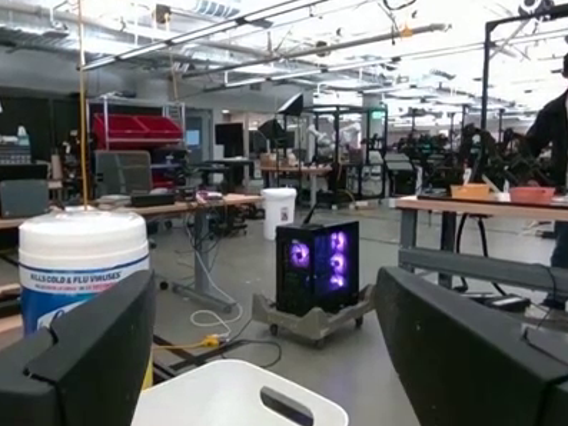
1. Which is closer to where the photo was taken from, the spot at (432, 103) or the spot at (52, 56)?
The spot at (52, 56).
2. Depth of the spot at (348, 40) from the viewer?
About 5.2 m.
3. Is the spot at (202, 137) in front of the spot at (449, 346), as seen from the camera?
Nope.
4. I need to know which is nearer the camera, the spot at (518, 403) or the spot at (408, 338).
The spot at (518, 403).
